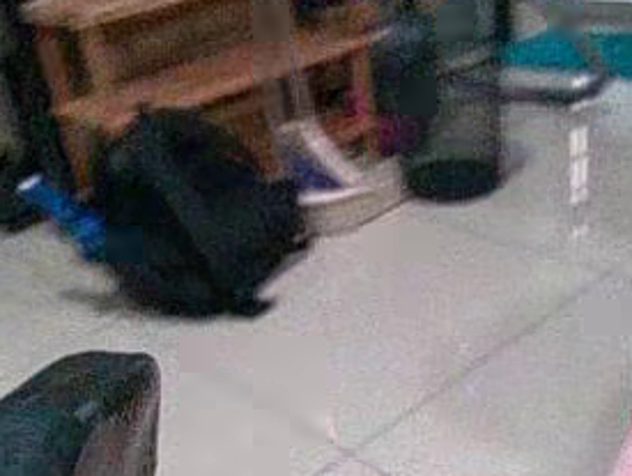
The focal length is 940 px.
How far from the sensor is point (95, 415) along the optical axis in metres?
0.08

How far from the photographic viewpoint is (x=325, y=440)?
1.13 meters

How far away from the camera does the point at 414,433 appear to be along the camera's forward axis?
1.11m

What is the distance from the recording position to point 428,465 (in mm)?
1056

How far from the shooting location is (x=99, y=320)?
1477mm

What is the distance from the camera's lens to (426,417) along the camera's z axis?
3.728 ft
